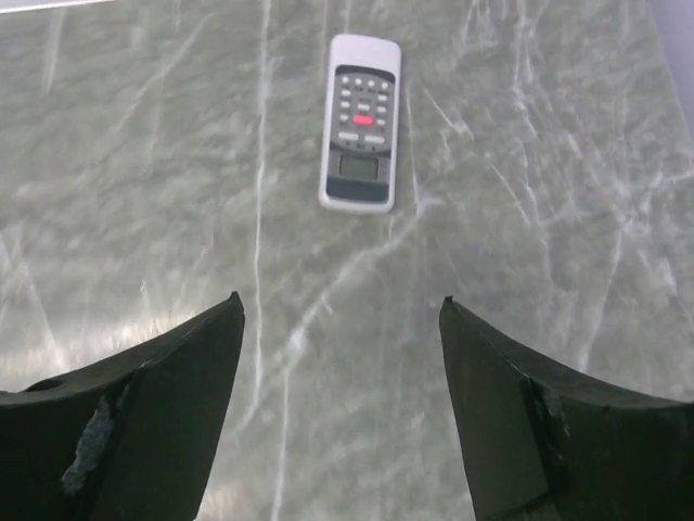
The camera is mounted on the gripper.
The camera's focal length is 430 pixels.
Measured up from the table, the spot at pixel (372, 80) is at 1.6 cm.
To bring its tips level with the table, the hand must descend 15.8 cm.
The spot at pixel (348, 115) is 1.6 cm above the table.
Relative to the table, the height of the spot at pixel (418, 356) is 0.0 cm.
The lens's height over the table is 30.7 cm.
